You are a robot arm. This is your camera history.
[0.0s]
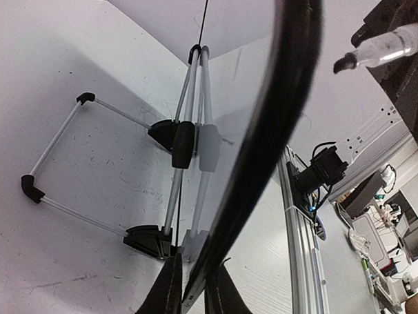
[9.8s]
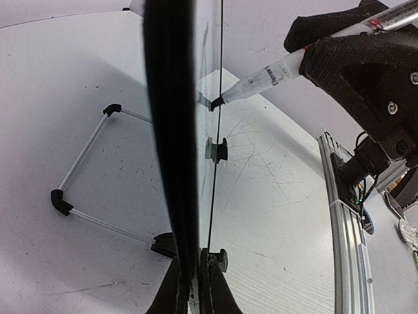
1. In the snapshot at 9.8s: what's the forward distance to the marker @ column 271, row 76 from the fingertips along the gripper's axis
0.029 meters
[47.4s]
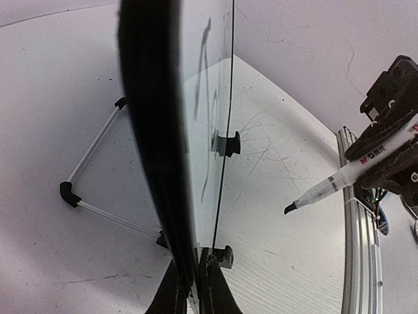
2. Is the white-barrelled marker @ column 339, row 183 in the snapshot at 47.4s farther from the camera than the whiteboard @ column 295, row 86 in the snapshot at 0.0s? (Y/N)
Y
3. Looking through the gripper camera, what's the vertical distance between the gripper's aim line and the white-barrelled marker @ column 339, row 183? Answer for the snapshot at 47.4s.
Up by 0.027 meters
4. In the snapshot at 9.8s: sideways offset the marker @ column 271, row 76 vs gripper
Right by 0.030 meters
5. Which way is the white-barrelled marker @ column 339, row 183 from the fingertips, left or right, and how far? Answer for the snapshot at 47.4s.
Right by 0.070 meters
